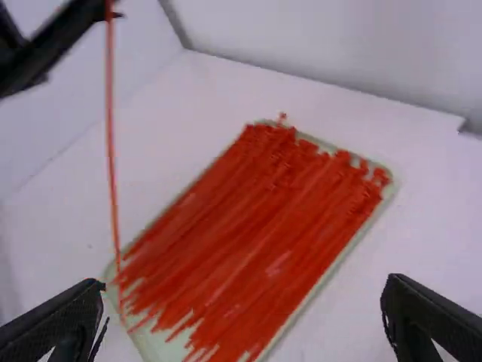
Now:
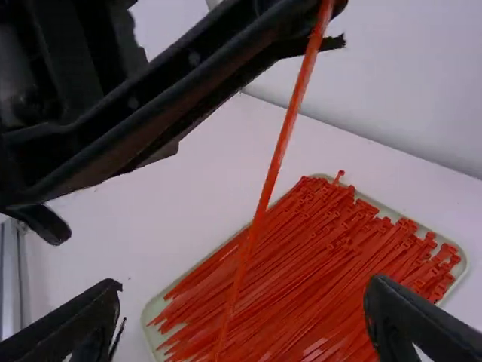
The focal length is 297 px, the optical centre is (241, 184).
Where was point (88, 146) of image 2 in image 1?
moved
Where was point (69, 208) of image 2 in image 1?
[24, 189]
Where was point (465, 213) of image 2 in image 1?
[395, 138]
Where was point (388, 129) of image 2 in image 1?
[328, 67]
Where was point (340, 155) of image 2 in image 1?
[283, 99]
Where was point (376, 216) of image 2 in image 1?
[316, 152]
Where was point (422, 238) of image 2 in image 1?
[356, 166]
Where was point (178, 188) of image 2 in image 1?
[130, 153]
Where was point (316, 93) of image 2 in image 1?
[257, 39]
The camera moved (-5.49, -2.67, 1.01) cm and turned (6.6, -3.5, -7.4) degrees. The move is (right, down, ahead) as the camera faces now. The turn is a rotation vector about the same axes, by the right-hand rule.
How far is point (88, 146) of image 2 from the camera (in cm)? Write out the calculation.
Match in image 1: it moved, so can't triangulate
Depth ≈ 6.0 cm
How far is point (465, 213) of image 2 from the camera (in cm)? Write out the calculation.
Match in image 1: (395, 138)
Lens distortion: small
Without the rotation = (395, 138) rotated by (-6.6, 3.5, 7.4) degrees = (420, 193)
Disparity in x = 420 - 465 = -45 px
Pixels from centre = 420 - 241 = 179 px
Depth = (focal length × move right - pixels from centre × move ahead) / disparity = (297 × (-5.49) - 179 × 1.01) / (-45) = (-1630.53 - 180.79) / (-45) = -1811.32 / (-45) = 40.3 cm
